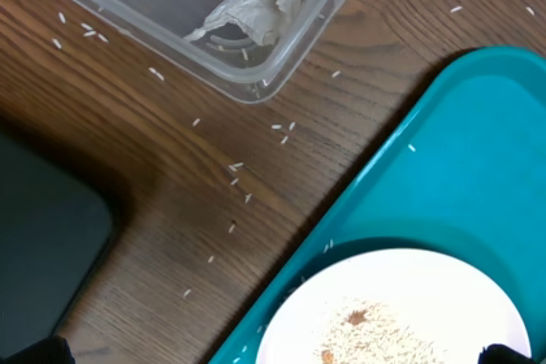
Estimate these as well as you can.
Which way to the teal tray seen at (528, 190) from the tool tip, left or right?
My answer: right.
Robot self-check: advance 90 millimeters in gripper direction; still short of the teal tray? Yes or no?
yes
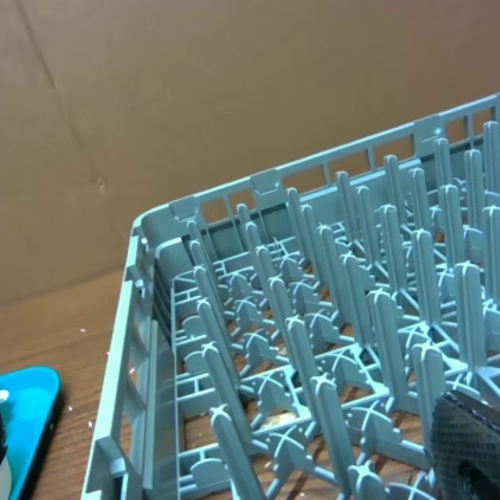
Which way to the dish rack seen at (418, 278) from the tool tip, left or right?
My answer: right.
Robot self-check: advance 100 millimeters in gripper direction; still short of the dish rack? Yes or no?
yes
